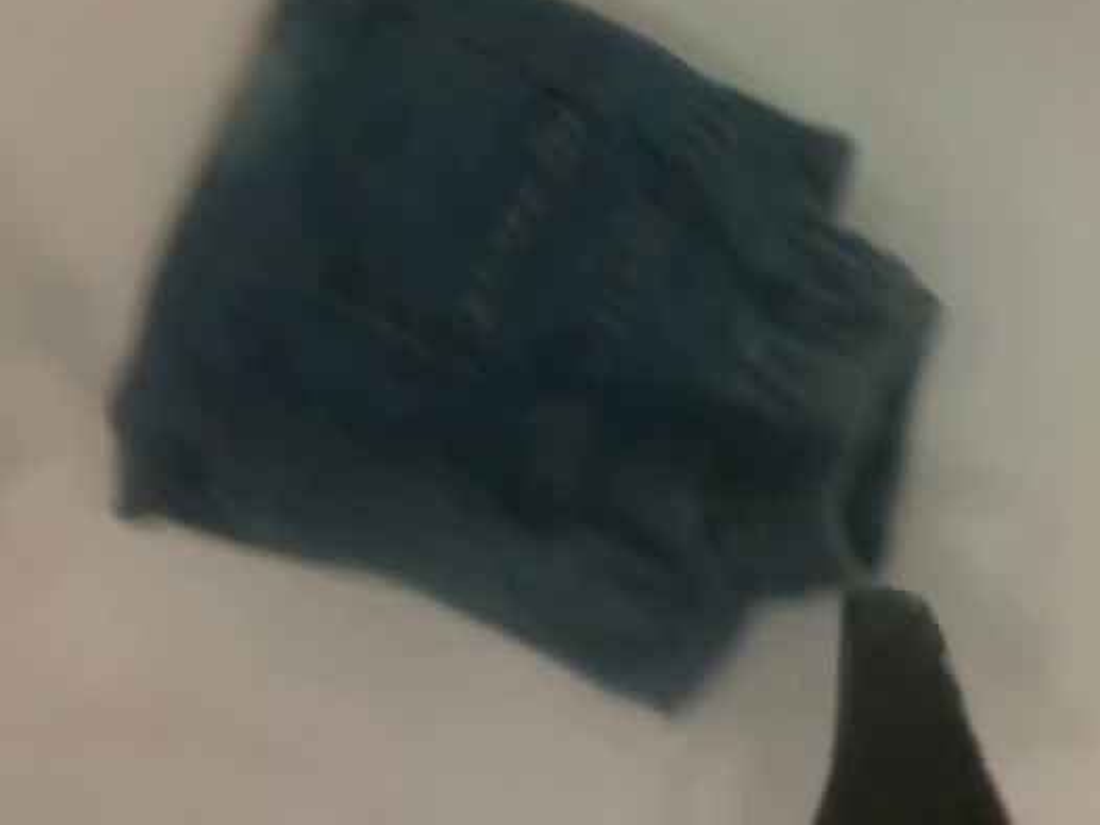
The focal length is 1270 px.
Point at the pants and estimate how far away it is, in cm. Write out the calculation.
Position in the image: (503, 344)
Edges: (196, 187), (898, 474)
Size in pixels = √((898 − 196)² + (474 − 187)²) = 758 px
Physical size ≈ 28.3 cm
Distance = focal length × physical size / size in pixels = 1270 × 28.3 / 758 = 47.4 cm
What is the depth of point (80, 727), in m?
0.46
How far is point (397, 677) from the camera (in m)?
0.47
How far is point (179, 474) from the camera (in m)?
0.46
